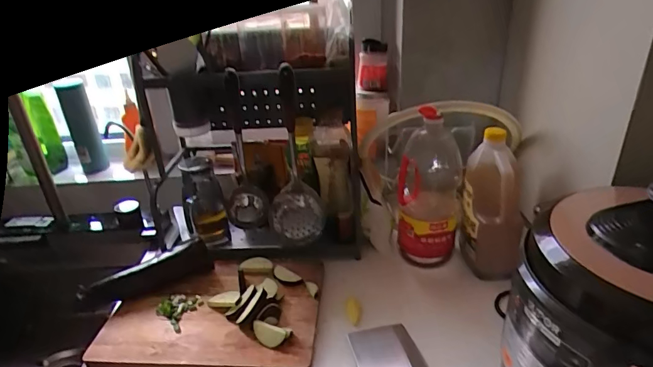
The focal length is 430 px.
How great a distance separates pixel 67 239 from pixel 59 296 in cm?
13.1

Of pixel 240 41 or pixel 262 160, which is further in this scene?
pixel 262 160

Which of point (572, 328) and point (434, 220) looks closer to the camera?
point (572, 328)

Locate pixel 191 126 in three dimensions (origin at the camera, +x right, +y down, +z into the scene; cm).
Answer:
(-26.0, -10.9, 82.6)

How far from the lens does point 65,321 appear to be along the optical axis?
3.169 ft

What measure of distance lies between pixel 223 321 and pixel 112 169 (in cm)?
56.7

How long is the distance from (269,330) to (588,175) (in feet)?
2.026

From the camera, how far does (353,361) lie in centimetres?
65.0

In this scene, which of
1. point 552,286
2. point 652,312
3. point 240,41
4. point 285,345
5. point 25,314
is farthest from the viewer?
point 25,314

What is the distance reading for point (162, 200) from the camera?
3.259 feet

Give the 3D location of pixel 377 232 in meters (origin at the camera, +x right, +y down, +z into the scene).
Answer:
(0.100, 0.095, 0.837)

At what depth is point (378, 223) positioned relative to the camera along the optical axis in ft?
2.686

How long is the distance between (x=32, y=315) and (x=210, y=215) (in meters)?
0.463

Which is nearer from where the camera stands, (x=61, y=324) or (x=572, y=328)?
(x=572, y=328)

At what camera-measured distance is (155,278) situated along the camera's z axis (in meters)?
0.796

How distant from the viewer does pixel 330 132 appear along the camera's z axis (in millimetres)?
900

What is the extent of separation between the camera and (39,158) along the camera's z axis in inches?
34.09

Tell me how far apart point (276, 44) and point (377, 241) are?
0.416 m

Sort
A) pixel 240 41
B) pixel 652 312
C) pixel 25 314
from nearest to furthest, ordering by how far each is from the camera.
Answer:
pixel 652 312, pixel 240 41, pixel 25 314

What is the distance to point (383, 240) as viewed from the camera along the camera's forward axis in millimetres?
845

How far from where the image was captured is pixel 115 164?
1.054 metres

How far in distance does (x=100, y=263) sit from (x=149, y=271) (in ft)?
0.784

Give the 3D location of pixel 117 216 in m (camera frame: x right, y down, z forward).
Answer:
(-0.453, 0.071, 0.931)
